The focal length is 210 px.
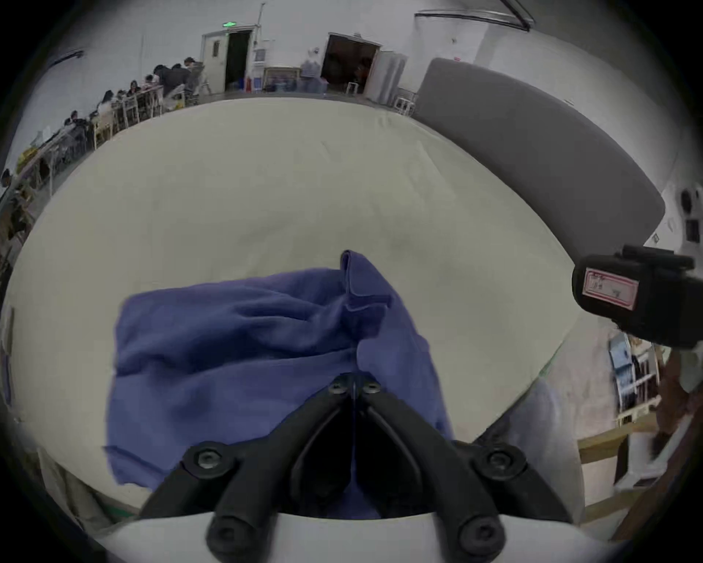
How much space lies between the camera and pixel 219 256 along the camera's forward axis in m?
0.195

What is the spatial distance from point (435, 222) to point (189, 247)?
1.171 ft

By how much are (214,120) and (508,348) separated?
975mm

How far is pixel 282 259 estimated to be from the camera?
0.211 metres

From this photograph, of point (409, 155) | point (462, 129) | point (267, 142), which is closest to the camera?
point (267, 142)

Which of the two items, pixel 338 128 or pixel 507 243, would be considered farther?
pixel 338 128

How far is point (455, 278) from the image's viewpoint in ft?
0.854

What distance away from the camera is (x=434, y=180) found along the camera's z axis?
1.437 feet

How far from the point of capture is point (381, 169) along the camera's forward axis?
15.62 inches

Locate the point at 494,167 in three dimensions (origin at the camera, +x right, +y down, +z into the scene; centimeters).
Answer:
(65.3, -52.3, 71.3)

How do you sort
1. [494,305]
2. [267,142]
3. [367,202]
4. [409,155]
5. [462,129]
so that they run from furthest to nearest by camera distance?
1. [462,129]
2. [409,155]
3. [267,142]
4. [367,202]
5. [494,305]

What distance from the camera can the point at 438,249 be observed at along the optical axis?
0.283 metres

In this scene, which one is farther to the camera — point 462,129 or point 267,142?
point 462,129

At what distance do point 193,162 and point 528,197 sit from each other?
3.580 feet

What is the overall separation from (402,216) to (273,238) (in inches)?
7.72

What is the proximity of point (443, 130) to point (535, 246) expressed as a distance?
92.1cm

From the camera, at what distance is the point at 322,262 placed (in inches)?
8.66

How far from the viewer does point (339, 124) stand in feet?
1.860

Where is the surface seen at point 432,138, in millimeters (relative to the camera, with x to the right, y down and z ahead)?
(372, -665, 773)

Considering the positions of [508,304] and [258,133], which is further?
[258,133]

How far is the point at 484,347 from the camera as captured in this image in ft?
0.691

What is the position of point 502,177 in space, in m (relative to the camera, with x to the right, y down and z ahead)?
(0.671, -0.466, 0.694)

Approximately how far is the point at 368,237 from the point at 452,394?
0.206m
